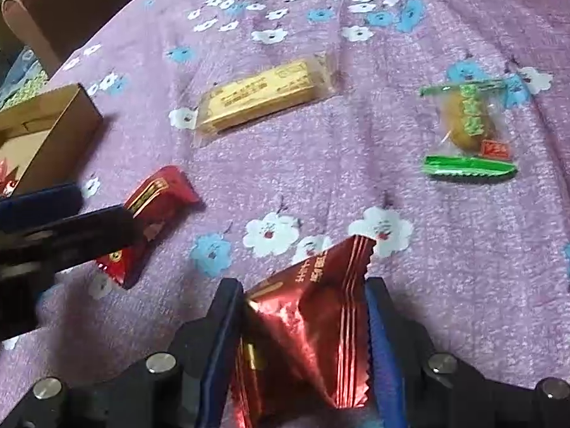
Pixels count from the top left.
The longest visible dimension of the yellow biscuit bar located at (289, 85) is 7 cm.
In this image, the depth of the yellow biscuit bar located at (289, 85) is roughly 22 cm.
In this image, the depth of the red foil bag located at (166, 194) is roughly 19 cm.
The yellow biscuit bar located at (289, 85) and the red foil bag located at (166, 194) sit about 9 cm from each other.
